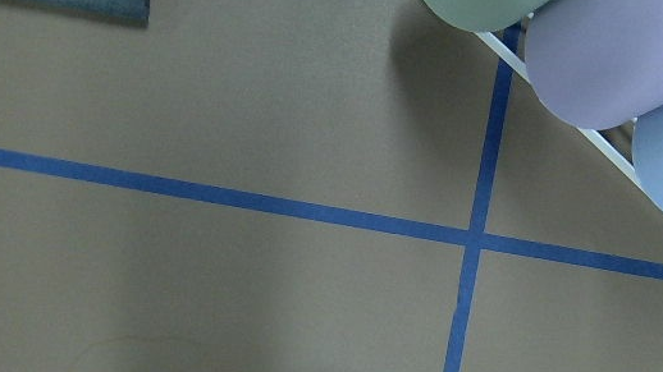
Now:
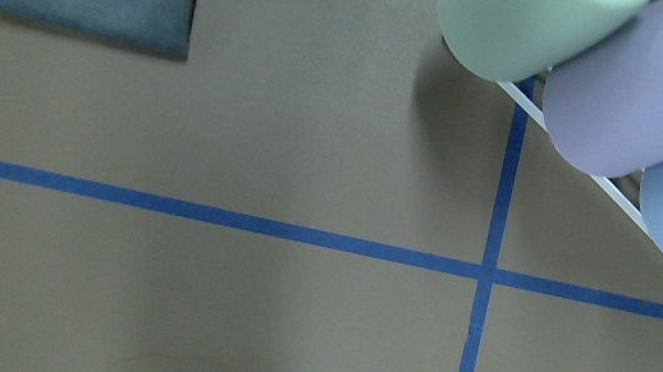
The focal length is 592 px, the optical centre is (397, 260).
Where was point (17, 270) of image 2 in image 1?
out of view
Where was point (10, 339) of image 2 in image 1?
out of view
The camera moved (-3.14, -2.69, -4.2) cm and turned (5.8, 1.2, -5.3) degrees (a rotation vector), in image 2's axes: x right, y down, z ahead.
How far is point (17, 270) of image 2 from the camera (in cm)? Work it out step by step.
Same point in image 1: out of view, so can't triangulate
Estimated depth ≈ 38.3 cm
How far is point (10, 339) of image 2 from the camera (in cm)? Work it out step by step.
Same point in image 1: out of view, so can't triangulate
Estimated depth ≈ 38.0 cm
